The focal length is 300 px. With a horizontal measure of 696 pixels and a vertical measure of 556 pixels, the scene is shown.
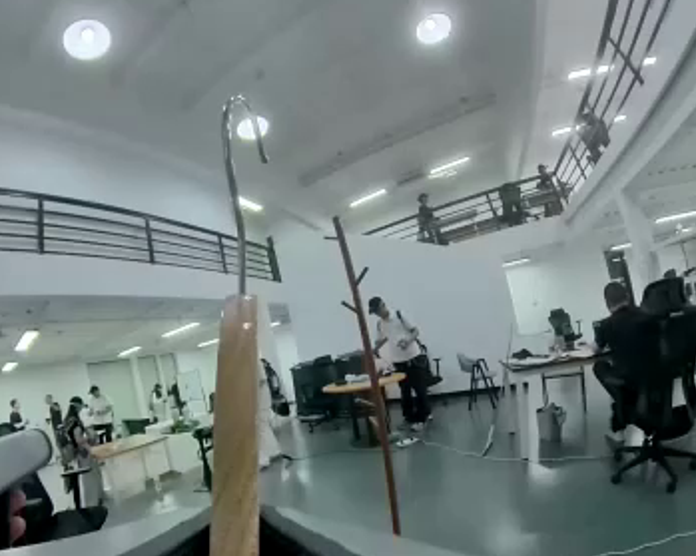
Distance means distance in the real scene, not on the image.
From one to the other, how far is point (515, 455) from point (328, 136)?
23.695 feet

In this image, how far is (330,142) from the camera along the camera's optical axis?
7635 mm

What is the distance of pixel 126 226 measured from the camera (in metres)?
3.55

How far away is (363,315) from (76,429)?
3.94m

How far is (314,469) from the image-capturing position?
9.428 ft

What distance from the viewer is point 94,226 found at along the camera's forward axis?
10.403 feet

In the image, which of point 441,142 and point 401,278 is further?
point 441,142

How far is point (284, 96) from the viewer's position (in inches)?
231.08

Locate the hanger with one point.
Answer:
[230,503]

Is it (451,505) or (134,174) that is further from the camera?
(134,174)

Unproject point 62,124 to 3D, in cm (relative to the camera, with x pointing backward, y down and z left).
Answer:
(-307.8, -260.5, 378.3)

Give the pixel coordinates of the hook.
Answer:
(232, 186)

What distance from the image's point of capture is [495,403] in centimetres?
417.1

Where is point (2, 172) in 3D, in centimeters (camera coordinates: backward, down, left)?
(-217.7, -169.2, 390.4)

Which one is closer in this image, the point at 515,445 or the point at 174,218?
the point at 515,445

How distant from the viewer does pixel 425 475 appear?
2.45 meters

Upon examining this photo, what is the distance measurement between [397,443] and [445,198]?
8.17 meters

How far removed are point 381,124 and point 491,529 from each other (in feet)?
25.80

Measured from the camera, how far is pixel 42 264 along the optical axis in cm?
221.5
